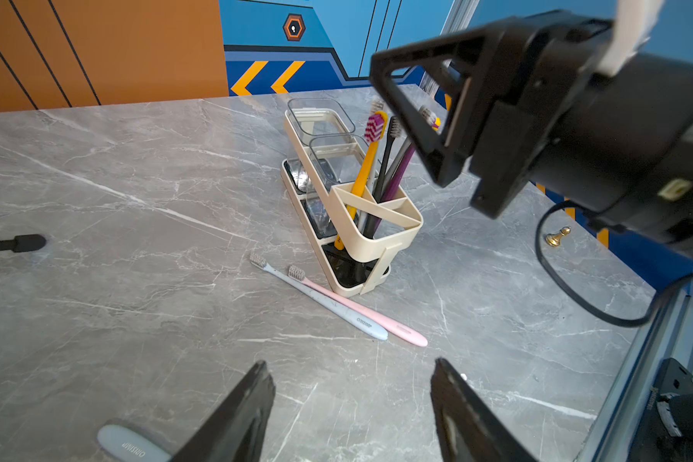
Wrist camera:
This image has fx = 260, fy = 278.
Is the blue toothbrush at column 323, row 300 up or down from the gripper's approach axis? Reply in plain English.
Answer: To aim directly at the blue toothbrush at column 323, row 300, the end effector must shift, in its own frame, down.
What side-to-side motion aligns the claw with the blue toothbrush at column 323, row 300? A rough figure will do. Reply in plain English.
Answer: Looks like 3 centimetres left.
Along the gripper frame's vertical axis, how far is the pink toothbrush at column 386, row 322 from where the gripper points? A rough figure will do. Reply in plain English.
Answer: The gripper's vertical error to the pink toothbrush at column 386, row 322, expressed in its own frame, is 15 centimetres down.
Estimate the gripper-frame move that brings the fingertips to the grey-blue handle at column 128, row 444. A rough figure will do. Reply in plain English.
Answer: Measured from the fingertips in the gripper frame, the grey-blue handle at column 128, row 444 lies 18 centimetres left, 15 centimetres down and 5 centimetres forward.
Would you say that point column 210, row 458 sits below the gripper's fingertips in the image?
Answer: Yes.
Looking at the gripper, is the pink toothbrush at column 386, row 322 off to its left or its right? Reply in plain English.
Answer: I'm going with right.
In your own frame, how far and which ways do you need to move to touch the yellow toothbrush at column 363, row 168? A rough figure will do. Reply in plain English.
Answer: Approximately 1 centimetre right, 2 centimetres up and 19 centimetres forward.
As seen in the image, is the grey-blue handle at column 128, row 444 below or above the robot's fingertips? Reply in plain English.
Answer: In the image, the grey-blue handle at column 128, row 444 is below the robot's fingertips.
